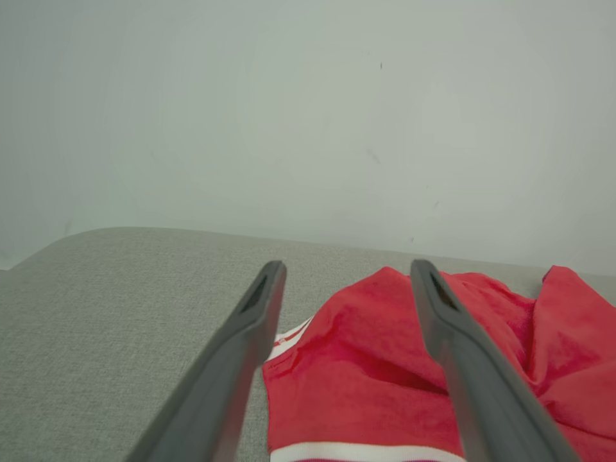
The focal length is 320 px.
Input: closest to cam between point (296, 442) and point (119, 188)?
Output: The closer one is point (296, 442).
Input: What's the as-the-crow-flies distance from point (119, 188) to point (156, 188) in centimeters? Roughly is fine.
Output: Around 7 centimeters.
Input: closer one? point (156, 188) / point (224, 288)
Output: Closer: point (224, 288)
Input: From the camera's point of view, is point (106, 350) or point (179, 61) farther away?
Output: Point (179, 61) is deeper.
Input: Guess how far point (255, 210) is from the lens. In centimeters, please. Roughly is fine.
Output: 67 centimeters.
